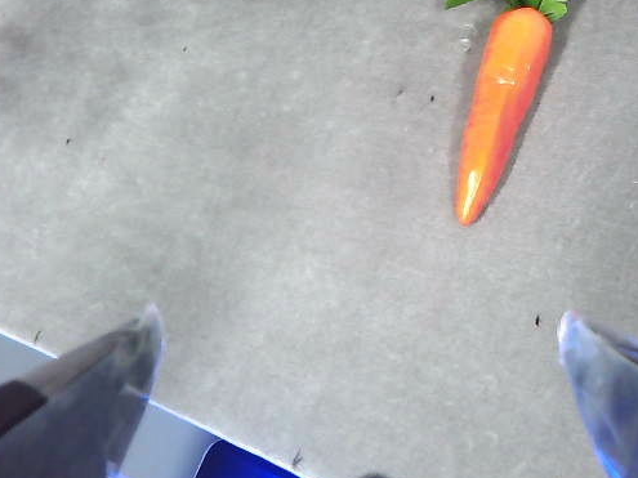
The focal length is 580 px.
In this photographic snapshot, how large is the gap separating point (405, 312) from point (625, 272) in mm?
127

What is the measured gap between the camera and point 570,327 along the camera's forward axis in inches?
4.94

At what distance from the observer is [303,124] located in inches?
16.20

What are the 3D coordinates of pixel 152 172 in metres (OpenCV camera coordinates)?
(-0.123, -0.050, 0.443)

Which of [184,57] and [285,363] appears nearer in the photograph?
[285,363]

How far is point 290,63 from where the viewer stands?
1.416 ft

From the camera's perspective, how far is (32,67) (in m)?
0.52

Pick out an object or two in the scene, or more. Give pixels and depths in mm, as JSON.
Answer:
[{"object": "carrot", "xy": [500, 107], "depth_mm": 337}]

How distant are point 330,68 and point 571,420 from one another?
0.28 meters

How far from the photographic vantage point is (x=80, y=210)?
45.4 centimetres

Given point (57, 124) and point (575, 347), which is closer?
point (575, 347)

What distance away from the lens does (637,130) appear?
0.33 m

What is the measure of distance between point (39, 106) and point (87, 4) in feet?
0.33

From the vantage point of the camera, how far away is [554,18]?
354mm

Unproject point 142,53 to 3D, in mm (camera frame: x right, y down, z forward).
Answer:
(-143, -152, 483)

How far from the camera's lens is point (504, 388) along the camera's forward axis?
32.0 cm

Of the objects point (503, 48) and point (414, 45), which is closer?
point (503, 48)

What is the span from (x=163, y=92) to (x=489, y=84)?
0.26m
